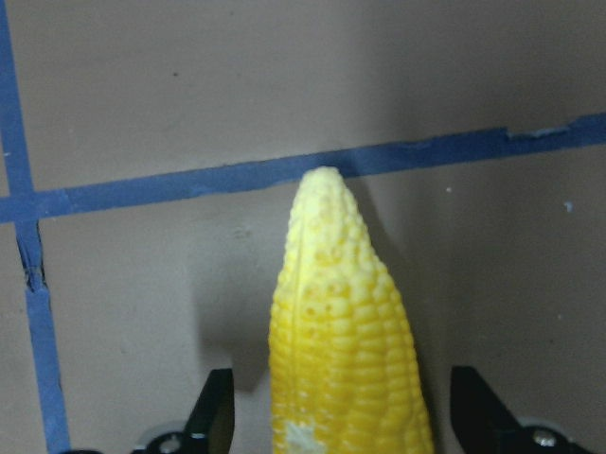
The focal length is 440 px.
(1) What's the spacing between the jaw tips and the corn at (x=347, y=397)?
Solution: Around 43 millimeters
